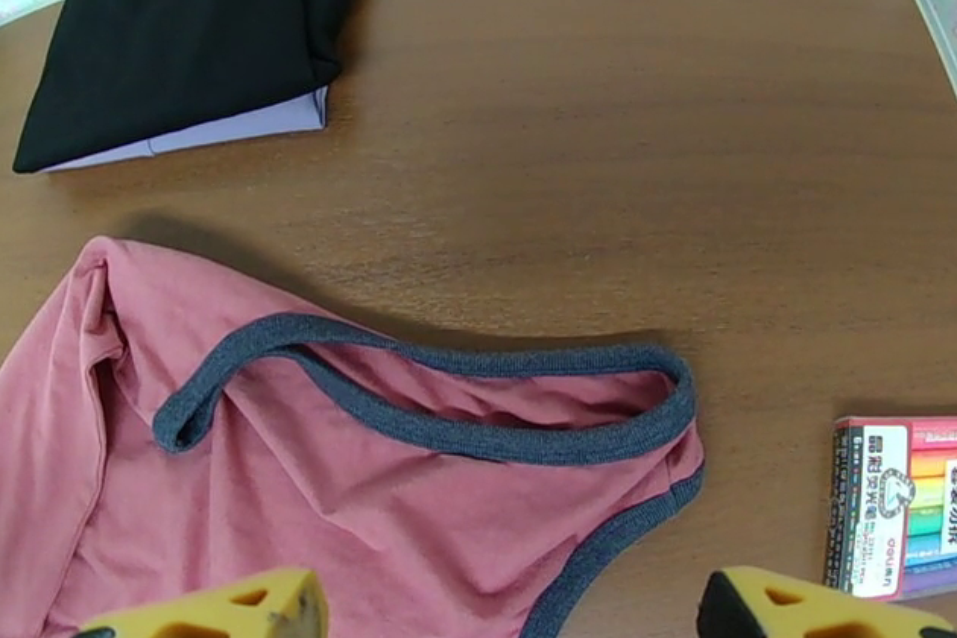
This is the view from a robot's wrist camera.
How far should the end effector advance along its axis to be level with the lavender cloth seen at 214,134?
a. 27.7 centimetres b. 49.3 centimetres
a. 27.7 centimetres
Which way, and how far, should the hand shift sideways to be centered on the lavender cloth seen at 214,134?
a. left: 18.4 centimetres b. right: 18.4 centimetres
a. left: 18.4 centimetres
